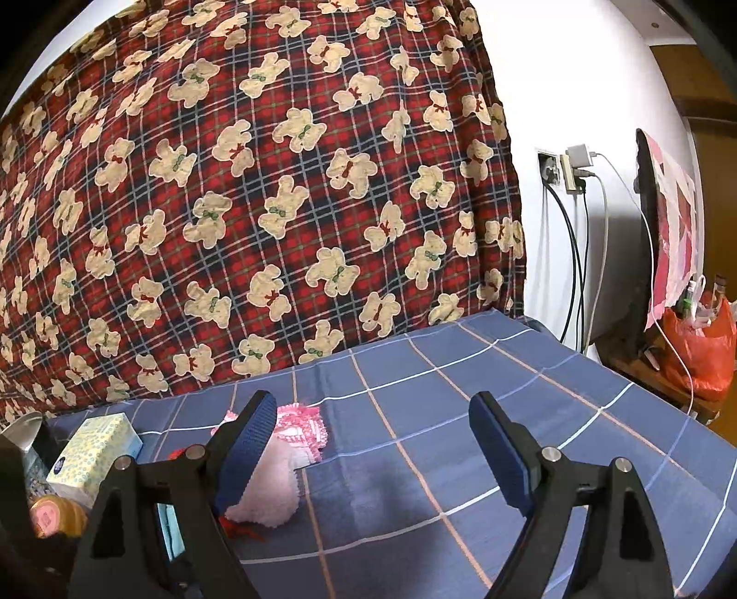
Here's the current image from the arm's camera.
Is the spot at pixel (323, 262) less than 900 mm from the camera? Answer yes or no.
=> Yes.
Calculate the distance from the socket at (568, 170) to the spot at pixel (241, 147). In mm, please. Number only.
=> 650
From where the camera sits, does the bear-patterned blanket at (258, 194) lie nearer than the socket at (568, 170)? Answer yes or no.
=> Yes.
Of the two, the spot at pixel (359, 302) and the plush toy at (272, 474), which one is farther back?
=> spot at pixel (359, 302)
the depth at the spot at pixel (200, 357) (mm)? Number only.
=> 367
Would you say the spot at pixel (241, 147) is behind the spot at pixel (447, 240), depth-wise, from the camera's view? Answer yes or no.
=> No.
